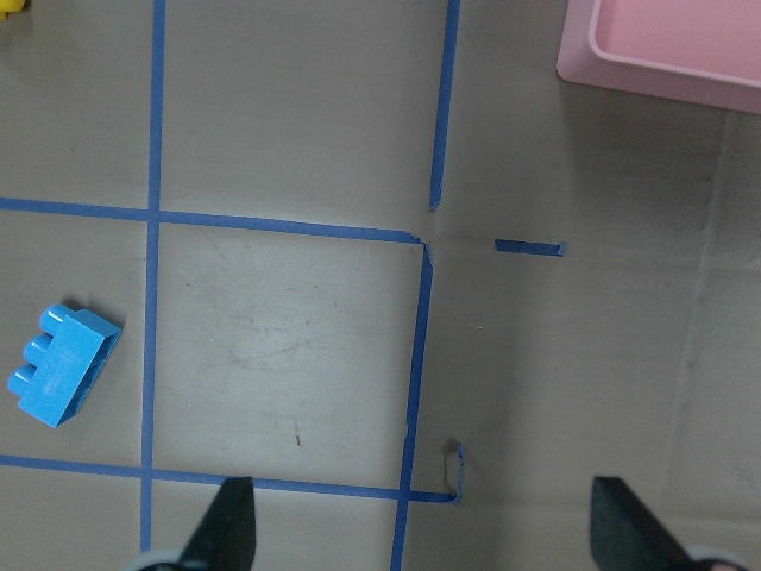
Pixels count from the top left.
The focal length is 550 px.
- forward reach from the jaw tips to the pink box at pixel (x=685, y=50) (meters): 0.312
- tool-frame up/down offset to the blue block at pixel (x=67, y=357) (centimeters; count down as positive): 3.5
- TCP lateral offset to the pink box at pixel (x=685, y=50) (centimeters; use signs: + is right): 23.5
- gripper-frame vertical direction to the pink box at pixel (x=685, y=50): up
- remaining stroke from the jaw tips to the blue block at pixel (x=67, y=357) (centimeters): 30.6
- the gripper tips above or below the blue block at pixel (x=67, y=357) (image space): below
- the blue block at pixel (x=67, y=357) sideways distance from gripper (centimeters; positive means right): -28.2
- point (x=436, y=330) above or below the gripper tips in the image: above
